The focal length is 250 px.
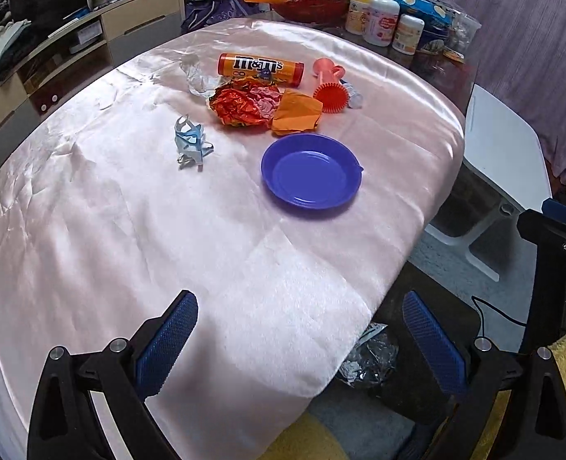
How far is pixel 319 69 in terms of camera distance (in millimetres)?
262

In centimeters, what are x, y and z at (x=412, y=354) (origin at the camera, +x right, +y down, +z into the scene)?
(26.8, 26.9, 44.1)

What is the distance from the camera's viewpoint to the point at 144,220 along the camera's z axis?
7.00 inches

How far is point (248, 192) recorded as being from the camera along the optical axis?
0.192m

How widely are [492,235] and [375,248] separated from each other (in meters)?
0.753

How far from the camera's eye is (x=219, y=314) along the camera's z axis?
0.149 m

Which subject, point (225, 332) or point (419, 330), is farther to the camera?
point (225, 332)

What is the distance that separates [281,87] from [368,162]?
0.468ft

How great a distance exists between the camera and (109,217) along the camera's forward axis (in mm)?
178

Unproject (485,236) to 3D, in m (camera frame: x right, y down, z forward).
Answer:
(0.633, 0.028, 0.615)

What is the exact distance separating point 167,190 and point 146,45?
144.3 cm

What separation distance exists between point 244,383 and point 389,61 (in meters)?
0.412

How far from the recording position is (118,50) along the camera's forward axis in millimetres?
884

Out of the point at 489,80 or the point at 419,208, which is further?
the point at 489,80

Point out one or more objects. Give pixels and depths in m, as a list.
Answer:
- pink-draped tabletop (136, 243): 0.168 m

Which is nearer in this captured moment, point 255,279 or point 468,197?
point 255,279

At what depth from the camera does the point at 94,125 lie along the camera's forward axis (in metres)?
0.237

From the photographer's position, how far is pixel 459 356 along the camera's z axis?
5.8cm
